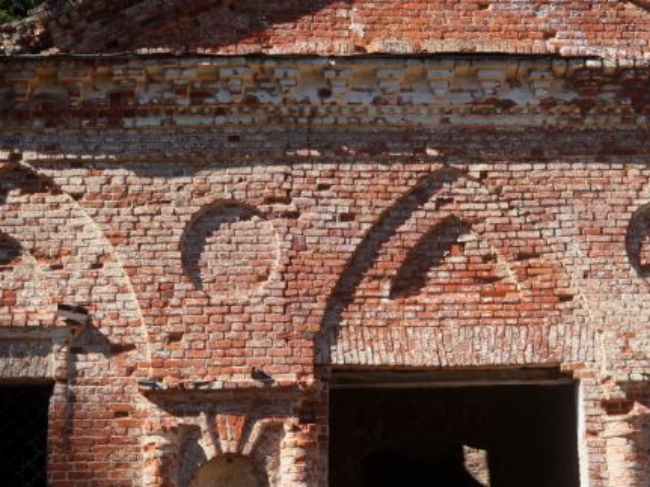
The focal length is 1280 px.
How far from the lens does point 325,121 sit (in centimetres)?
986

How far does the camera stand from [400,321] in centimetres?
954

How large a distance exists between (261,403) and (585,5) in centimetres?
418

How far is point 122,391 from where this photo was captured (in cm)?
940

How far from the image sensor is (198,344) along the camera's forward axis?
31.0 ft

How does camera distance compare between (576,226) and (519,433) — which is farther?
(519,433)

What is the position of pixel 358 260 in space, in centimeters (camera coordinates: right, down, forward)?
(25, 13, 966)

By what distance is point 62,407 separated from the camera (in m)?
9.36

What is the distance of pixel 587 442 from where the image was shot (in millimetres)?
9294

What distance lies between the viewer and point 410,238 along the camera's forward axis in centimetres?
968

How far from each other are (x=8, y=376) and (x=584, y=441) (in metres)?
4.27

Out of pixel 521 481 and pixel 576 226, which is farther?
pixel 521 481

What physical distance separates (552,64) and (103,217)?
3608 mm

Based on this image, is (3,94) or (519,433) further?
(519,433)

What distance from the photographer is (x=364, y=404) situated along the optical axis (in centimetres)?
1351

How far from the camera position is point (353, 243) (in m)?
9.63

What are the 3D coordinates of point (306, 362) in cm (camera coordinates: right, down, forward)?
(-13, 88, 938)

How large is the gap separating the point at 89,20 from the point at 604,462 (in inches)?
204

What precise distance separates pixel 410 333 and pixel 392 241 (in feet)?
2.35

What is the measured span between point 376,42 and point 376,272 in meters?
1.93

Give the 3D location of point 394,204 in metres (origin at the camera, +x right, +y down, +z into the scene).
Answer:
(0.53, -0.30, 9.75)
